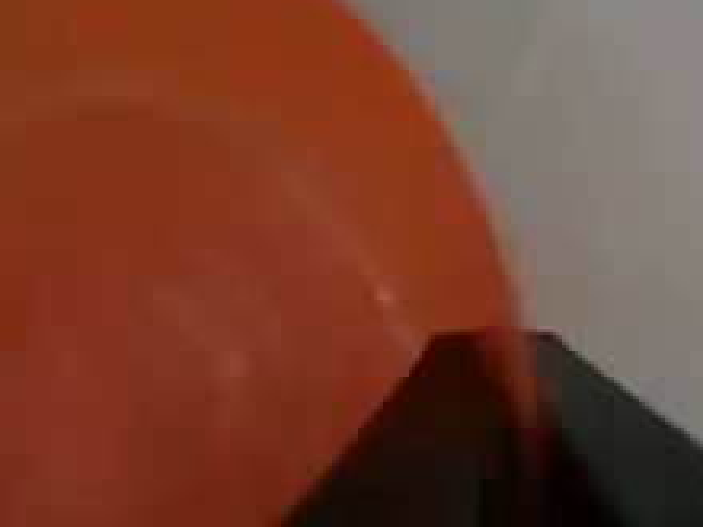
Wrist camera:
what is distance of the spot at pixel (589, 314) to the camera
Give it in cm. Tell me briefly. Looks like 14.8 cm.
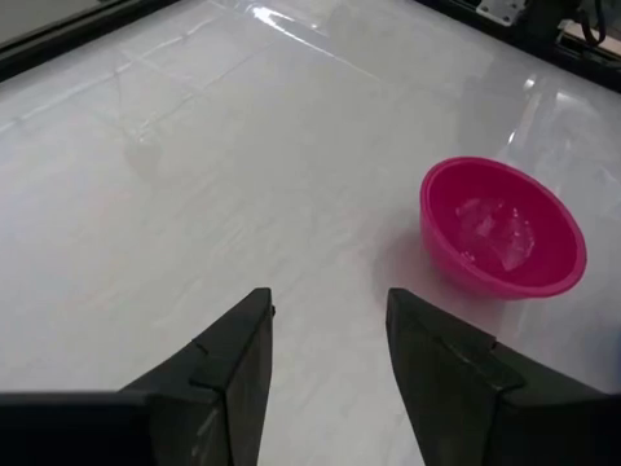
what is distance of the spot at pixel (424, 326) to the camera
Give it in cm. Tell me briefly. Looks like 8.3 cm.
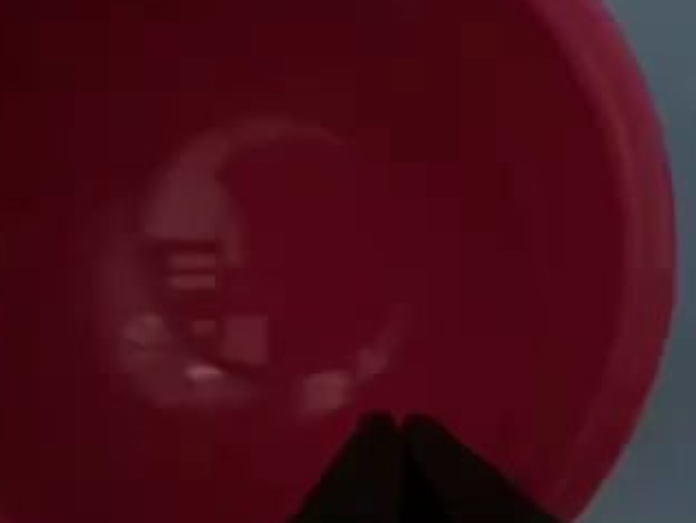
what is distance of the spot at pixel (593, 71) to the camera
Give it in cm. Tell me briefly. Looks like 10.1 cm.
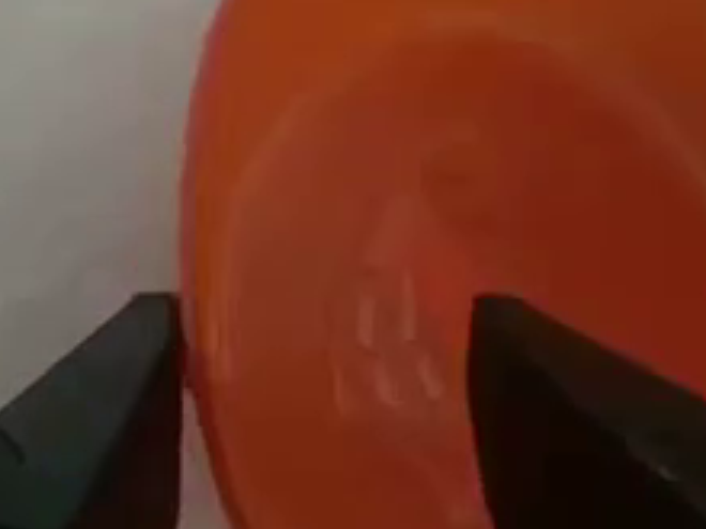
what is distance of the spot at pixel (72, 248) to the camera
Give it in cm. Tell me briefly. Looks like 14.9 cm.
